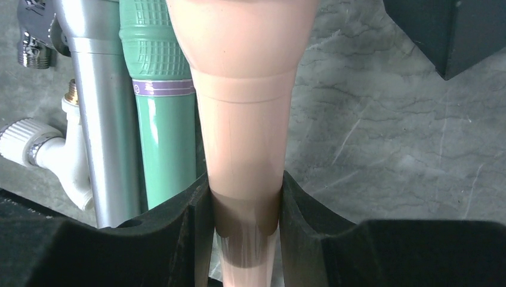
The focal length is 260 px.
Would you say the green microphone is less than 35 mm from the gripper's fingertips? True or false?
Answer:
false
